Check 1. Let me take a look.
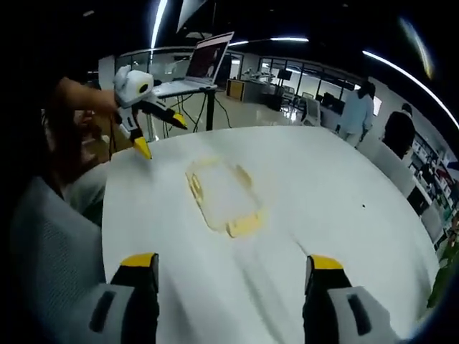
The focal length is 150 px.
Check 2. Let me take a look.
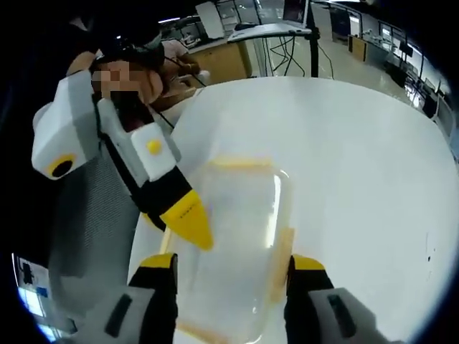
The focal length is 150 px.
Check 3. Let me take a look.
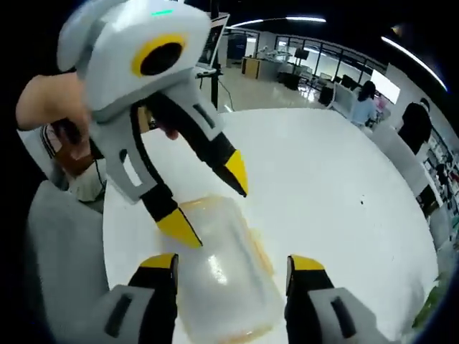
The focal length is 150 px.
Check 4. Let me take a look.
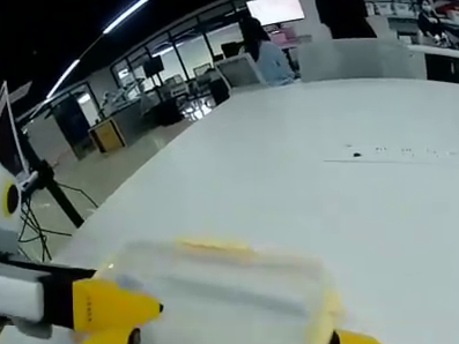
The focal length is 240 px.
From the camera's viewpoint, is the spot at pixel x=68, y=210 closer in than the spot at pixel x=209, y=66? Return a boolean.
True
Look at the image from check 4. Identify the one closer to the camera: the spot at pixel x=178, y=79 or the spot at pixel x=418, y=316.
The spot at pixel x=418, y=316.
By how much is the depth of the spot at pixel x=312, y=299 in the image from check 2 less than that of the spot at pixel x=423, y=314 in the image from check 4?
2.7 inches.
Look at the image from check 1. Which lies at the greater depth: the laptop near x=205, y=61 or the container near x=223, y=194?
The laptop.
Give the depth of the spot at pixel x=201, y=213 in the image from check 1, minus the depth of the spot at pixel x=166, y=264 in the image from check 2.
6.5 inches.
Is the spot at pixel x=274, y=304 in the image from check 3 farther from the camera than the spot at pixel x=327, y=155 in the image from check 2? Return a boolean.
False
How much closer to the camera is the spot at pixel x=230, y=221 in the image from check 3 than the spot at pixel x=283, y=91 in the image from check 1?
151.5 inches.
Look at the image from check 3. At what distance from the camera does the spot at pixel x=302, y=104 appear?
106.7 inches.
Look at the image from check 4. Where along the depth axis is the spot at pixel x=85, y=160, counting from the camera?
207.3 inches.
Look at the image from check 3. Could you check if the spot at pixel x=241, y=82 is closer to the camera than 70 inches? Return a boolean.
False
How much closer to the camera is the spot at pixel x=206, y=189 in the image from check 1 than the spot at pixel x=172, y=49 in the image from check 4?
188.1 inches.
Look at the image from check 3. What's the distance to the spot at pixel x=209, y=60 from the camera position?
16.0 inches.
